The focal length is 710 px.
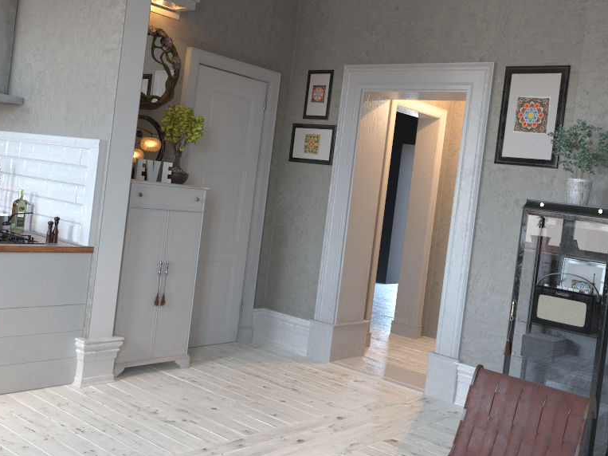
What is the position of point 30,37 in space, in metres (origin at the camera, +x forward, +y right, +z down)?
(5.10, -1.93, -1.35)

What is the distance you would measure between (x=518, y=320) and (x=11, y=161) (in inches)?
142

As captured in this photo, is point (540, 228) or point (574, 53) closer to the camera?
point (540, 228)

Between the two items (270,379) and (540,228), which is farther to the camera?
(270,379)

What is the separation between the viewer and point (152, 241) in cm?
478

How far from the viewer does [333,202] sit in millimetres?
5725

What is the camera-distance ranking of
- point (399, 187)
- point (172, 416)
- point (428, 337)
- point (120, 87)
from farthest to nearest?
point (399, 187) → point (428, 337) → point (120, 87) → point (172, 416)

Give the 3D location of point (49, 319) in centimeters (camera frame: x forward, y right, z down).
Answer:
(432, -150, 54)

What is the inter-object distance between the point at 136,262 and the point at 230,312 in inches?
55.3

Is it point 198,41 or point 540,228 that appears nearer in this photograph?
point 540,228

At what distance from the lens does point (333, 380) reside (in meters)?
5.18

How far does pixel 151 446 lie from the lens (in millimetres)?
3636

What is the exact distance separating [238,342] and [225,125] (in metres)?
1.82

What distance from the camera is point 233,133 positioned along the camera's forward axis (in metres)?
5.69

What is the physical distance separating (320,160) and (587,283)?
2675 millimetres

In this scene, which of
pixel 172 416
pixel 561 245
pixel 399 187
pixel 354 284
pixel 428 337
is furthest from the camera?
pixel 399 187

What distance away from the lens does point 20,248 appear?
4117 millimetres

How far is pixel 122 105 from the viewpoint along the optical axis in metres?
4.42

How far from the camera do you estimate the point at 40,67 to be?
4995mm

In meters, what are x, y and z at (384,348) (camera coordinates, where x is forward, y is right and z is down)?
(6.41, 0.73, 1.09)

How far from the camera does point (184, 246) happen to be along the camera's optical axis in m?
4.99

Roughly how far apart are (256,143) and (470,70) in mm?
1900

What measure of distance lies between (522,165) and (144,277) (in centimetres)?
263
